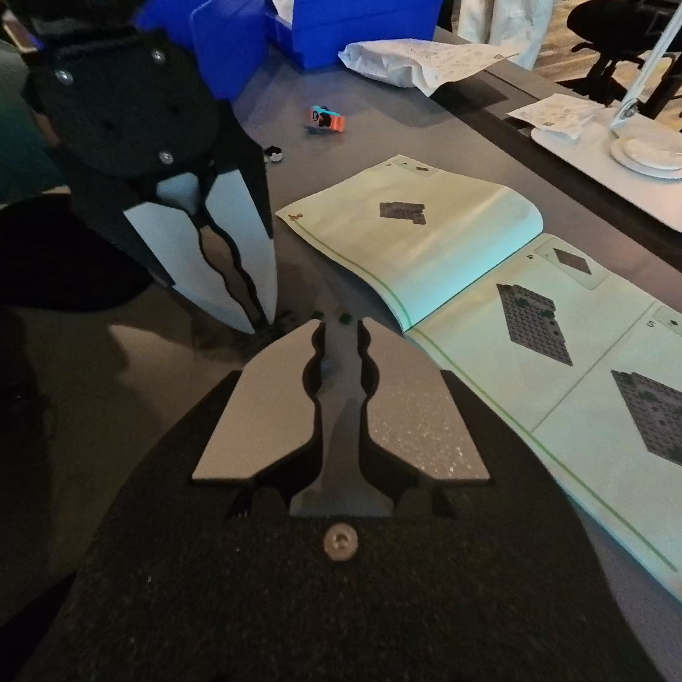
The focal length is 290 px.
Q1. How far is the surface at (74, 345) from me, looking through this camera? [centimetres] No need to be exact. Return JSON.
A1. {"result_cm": 22}

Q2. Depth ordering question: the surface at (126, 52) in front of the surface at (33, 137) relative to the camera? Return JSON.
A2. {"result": true}

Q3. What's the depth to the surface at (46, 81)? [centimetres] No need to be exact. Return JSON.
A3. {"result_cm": 12}

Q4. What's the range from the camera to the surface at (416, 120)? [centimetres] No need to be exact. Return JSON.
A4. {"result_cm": 39}

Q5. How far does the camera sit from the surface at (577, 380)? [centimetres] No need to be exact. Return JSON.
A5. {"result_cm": 19}

